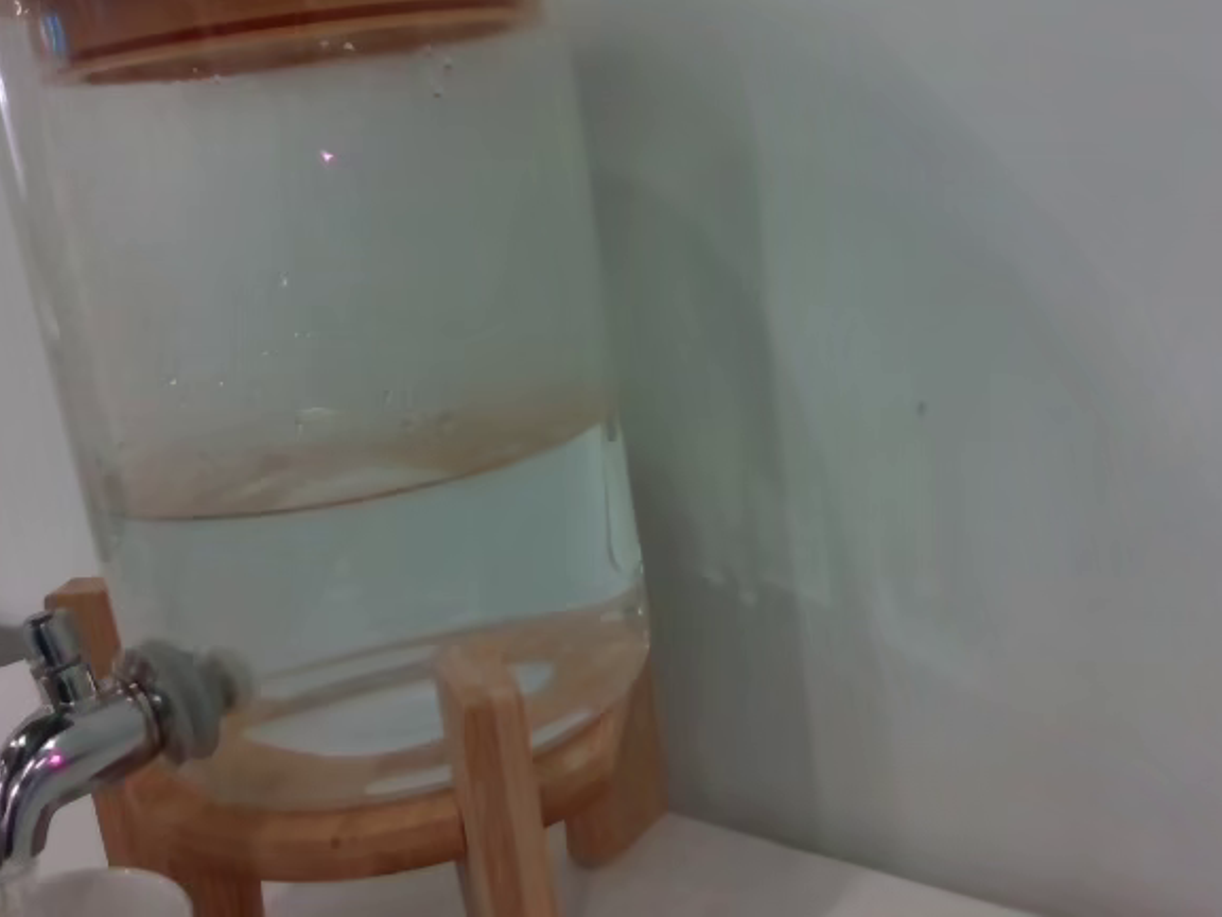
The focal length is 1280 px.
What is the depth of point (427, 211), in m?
0.310
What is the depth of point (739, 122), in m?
0.407
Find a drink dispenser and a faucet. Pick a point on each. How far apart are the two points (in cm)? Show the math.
Drink dispenser: at (287, 119), depth ≈ 29.4 cm
Faucet: at (164, 703), depth ≈ 32.1 cm
Gap across the image ≈ 14.4 cm
Depth gap = 32.1 - 29.4 = 2.7 cm
Straight-line distance = √(gap across the image² + depth gap²) = √(14.4² + 2.7²) = 14.7 cm
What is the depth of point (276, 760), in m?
0.330
